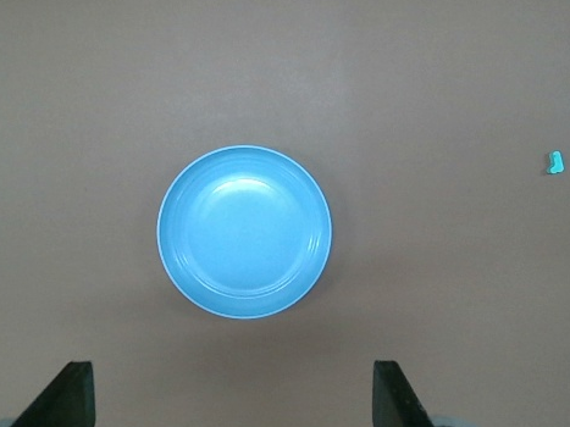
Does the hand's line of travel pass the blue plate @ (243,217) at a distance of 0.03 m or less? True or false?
True
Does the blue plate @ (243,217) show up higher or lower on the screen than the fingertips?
Higher
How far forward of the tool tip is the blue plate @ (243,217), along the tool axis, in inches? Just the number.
15.4
